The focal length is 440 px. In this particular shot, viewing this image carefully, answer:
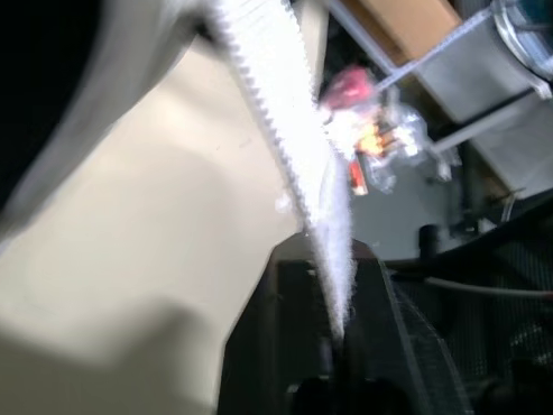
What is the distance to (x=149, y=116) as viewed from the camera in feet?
0.429

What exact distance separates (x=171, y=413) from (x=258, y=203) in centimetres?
7.3

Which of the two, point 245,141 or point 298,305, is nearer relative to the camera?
point 298,305

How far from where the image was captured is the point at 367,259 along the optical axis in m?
0.074

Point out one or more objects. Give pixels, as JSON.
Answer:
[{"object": "strap", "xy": [275, 89]}]

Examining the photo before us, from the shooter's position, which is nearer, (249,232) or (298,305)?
(298,305)

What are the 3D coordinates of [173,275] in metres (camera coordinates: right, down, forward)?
(-0.028, 0.018, 0.117)

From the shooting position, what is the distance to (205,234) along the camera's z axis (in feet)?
0.429

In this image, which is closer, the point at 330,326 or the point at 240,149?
the point at 330,326

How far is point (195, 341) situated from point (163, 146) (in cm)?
5.7

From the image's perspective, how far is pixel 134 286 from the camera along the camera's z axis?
108 mm

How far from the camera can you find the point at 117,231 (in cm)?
11.0

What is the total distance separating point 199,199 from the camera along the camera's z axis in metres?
0.134

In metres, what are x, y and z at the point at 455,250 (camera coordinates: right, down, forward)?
(0.231, 0.056, 0.565)

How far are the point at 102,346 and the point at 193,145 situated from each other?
0.223 ft

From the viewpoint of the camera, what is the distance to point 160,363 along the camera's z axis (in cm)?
10.5

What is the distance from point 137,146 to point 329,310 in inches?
3.24

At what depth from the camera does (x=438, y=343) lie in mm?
65
